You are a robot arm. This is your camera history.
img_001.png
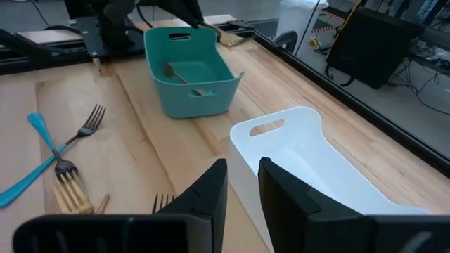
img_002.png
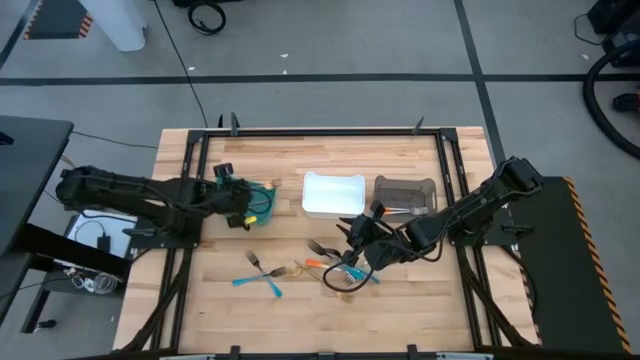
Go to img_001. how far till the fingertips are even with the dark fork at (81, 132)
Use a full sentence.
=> Moving straight along its axis, the tool tip reaches the level of the dark fork at (81, 132) after 21.3 cm.
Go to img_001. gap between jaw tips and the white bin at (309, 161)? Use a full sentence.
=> The gap between the jaw tips and the white bin at (309, 161) is about 26.1 cm.
